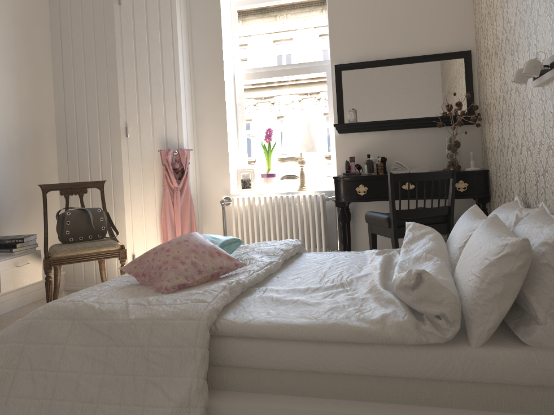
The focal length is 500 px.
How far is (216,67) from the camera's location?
432 cm

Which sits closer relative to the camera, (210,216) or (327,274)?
(327,274)

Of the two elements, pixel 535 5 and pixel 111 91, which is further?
pixel 111 91

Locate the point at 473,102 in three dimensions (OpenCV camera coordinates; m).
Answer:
(1.51, -0.80, 3.77)

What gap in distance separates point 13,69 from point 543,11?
3.49 meters

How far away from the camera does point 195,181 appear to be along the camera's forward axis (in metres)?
4.39

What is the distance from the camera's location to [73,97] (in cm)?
400

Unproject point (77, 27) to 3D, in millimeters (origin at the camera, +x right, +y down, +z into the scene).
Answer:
(-1629, -1460, 3928)

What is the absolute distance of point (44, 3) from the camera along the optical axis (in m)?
3.92

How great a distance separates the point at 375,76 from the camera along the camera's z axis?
3960 millimetres

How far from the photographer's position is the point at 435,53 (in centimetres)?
382

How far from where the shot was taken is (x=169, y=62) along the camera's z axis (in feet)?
13.3

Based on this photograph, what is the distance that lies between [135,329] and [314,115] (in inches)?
124

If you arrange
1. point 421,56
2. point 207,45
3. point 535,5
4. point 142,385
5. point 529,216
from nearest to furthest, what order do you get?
point 142,385 → point 529,216 → point 535,5 → point 421,56 → point 207,45

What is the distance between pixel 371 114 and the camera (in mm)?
4002

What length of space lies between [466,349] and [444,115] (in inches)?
111

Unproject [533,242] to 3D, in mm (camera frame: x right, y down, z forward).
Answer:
(750, 100, 1476)

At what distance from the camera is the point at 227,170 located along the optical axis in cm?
439

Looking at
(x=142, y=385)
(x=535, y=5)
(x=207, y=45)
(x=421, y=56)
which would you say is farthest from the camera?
(x=207, y=45)

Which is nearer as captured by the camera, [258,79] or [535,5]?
[535,5]

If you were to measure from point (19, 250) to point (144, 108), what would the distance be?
1419mm

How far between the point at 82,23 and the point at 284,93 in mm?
1795

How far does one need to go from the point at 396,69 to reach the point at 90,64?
8.09ft
